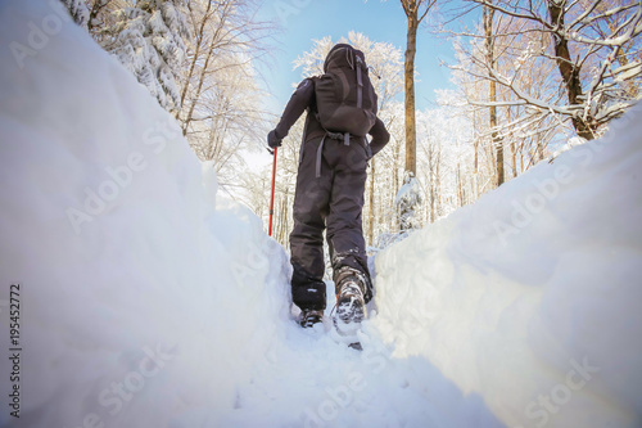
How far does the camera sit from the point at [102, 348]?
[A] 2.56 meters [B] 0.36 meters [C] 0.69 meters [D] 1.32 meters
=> C
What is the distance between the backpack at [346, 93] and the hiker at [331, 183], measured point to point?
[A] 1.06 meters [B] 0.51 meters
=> B
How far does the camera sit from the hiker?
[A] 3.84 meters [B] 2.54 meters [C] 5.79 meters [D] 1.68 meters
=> D
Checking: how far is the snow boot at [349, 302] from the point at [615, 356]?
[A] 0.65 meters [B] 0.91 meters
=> B
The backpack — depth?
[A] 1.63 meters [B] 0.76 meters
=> A
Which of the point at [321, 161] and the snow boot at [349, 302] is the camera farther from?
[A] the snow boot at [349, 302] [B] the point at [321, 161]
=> B
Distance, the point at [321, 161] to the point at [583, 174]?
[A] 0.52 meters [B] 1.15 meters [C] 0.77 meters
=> B
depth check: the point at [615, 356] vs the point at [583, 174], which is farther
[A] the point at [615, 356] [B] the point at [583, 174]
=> B
